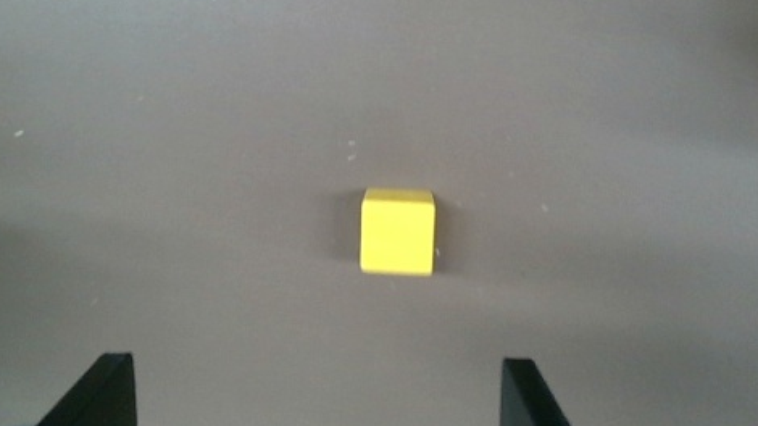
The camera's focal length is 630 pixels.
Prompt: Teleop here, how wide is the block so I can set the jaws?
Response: ~49mm

